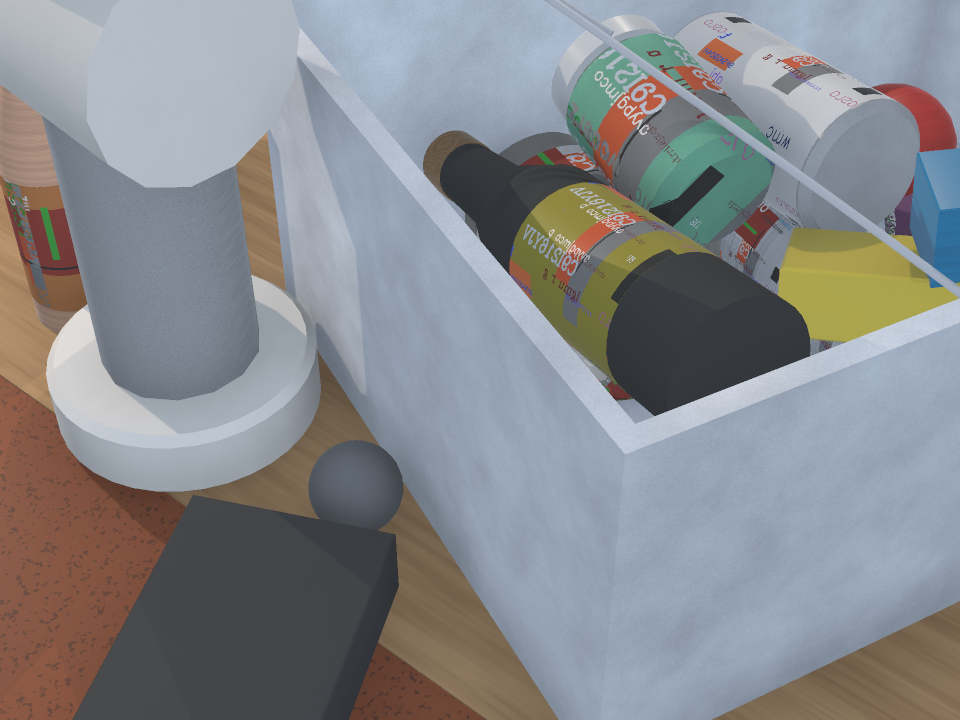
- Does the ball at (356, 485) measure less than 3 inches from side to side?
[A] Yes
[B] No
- [A]
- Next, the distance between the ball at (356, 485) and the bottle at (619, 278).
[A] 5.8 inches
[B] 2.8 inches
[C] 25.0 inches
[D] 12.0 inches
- [A]
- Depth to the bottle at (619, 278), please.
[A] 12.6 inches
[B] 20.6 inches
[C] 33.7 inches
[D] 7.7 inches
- [B]
